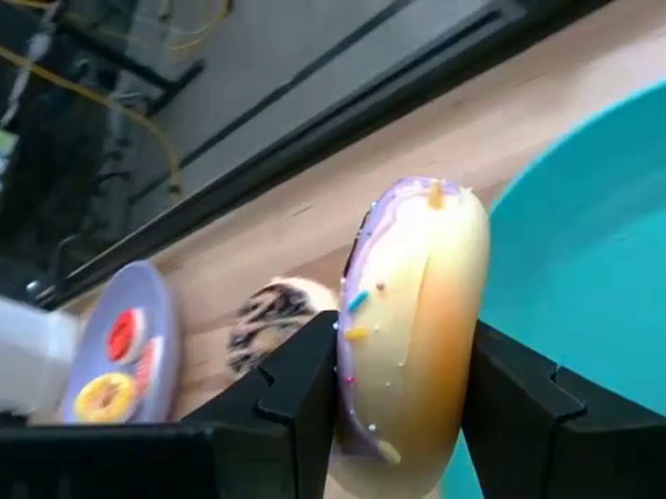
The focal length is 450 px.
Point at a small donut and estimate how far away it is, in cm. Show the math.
Location: (126, 338)
Endpoints: (126, 311), (126, 363)
Size in the image = 363 - 311 = 52 px
True size ~ 4.7 cm
Depth = focal length * true size / size in the image = 450 * 4.7 / 52 = 40.7 cm
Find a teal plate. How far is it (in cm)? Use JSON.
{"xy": [638, 286], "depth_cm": 15.1}
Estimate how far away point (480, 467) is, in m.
0.084
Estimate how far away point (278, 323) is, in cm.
23.9
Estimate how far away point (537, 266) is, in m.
0.173
